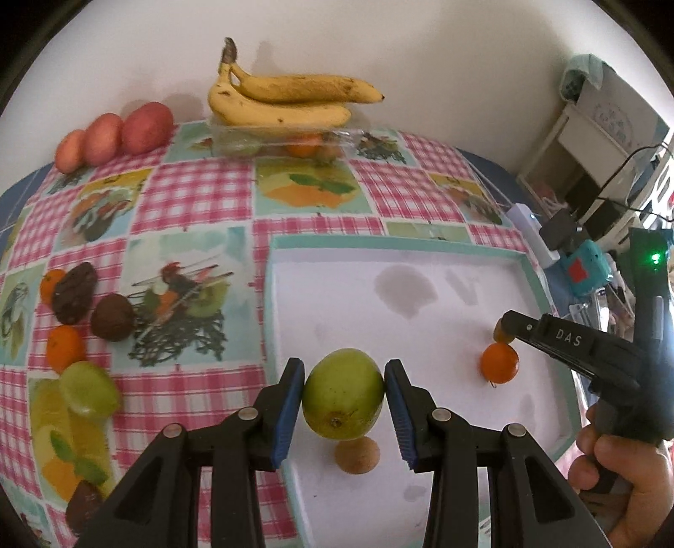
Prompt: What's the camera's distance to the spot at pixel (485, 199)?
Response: Approx. 358 millimeters

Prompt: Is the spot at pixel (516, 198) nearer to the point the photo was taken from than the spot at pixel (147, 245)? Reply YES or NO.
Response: NO

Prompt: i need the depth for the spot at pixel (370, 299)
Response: Approx. 206 millimeters

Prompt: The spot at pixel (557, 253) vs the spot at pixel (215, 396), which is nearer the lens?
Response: The spot at pixel (215, 396)

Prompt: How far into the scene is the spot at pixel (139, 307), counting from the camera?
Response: Approx. 156 millimeters

